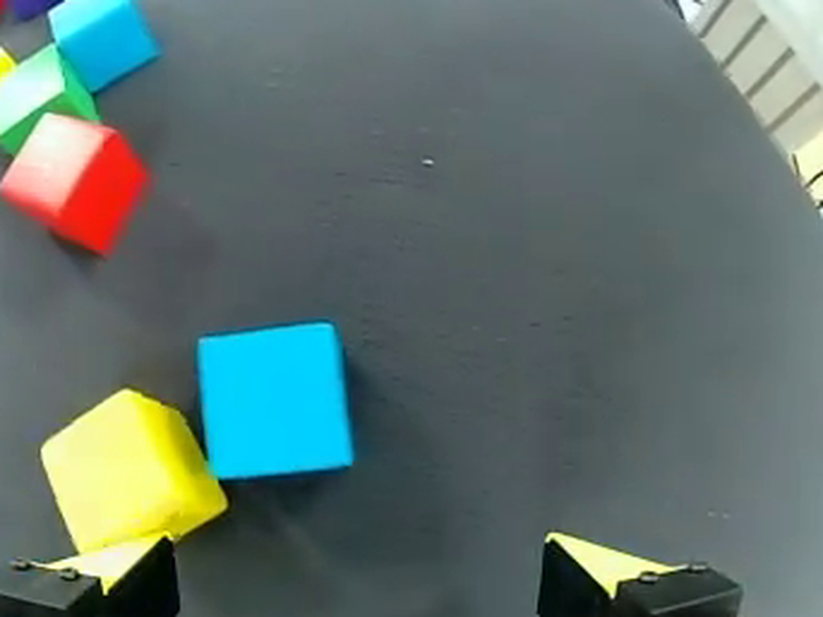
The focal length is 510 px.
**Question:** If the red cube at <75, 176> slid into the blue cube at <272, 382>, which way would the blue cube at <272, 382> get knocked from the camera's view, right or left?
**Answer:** right

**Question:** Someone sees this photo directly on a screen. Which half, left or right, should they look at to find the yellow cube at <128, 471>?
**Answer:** left

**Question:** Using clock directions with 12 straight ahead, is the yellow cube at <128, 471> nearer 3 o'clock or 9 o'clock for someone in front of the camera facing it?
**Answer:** 3 o'clock

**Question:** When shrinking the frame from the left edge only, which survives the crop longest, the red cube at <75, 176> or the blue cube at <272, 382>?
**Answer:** the blue cube

